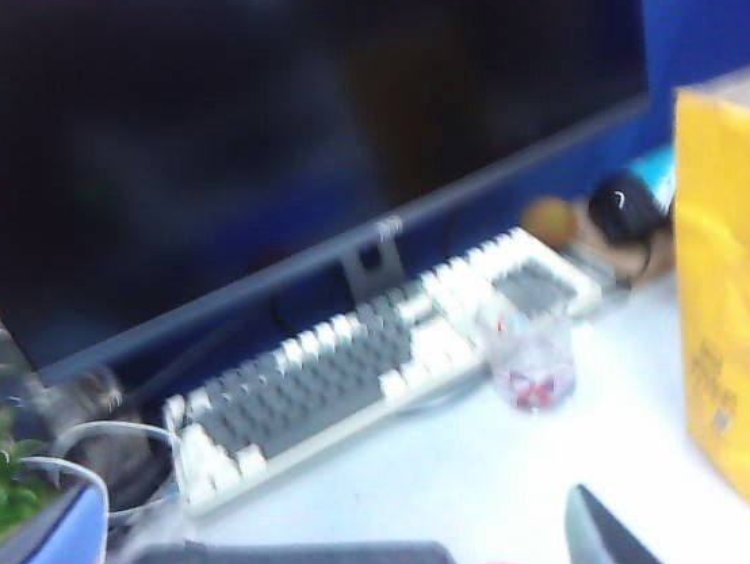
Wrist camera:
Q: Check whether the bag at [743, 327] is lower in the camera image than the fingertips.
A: No.
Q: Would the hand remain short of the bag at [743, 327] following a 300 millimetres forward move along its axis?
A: No.
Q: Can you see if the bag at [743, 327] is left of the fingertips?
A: No.
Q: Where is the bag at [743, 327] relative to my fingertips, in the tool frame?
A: Right: 211 millimetres, down: 134 millimetres, forward: 225 millimetres.
